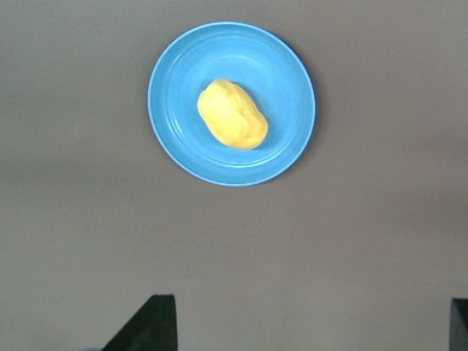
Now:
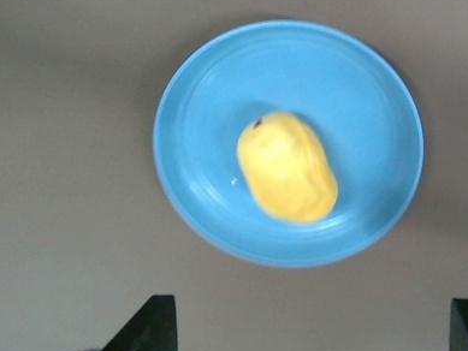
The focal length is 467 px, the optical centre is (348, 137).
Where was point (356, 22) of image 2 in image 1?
[255, 19]
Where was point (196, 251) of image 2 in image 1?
[192, 192]
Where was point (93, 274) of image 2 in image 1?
[129, 222]
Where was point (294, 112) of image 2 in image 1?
[231, 81]
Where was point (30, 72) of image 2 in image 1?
[75, 91]
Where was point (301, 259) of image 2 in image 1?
[256, 179]
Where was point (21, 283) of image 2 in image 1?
[85, 238]
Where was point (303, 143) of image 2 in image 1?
[233, 92]
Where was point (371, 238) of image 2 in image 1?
[296, 154]
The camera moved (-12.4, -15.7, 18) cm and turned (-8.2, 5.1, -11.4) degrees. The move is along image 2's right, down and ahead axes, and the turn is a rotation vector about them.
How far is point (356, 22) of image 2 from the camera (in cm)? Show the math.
In image 1: (255, 19)
Lens distortion: small
Corrected for the turn = (255, 19) rotated by (8.2, -5.1, 11.4) degrees = (239, -80)
Parallax in x = 239 − 356 = -117 px
Pixels from centre = 239 − 348 = -109 px
Depth = (focal length × move right − pixels from centre × move ahead) / parallax = (467 × (-12.4) − (-109) × 18) / (-117) = (-5790.8 − (-1962)) / (-117) = -3828.8 / (-117) = 32.7 cm
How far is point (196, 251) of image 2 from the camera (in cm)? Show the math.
In image 1: (192, 192)
Lens distortion: small
Corrected for the turn = (192, 192) rotated by (8.2, -5.1, 11.4) degrees = (143, 89)
Parallax in y = 89 − 251 = -162 px
Pixels from centre = 89 − 137 = -48 px
Depth = (focal length × move down − pixels from centre × move ahead) / parallax = (467 × (-15.7) − (-48) × 18) / (-162) = (-7331.9 − (-864)) / (-162) = -6467.9 / (-162) = 39.9 cm
